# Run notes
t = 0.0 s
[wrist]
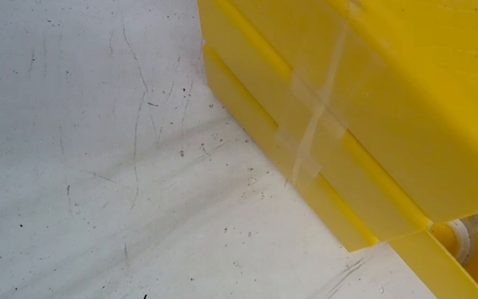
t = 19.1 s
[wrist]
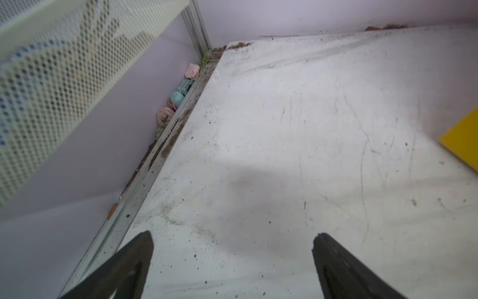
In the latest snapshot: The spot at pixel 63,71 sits 11.8 centimeters from the camera.
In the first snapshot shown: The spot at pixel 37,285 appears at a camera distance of 32.2 centimeters.
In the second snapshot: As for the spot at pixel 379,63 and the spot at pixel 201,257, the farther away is the spot at pixel 379,63.
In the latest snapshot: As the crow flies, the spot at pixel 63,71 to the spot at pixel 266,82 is 25.5 centimeters.
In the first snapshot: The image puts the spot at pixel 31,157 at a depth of 35.6 centimeters.
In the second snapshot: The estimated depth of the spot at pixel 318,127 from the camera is 22.4 centimeters.
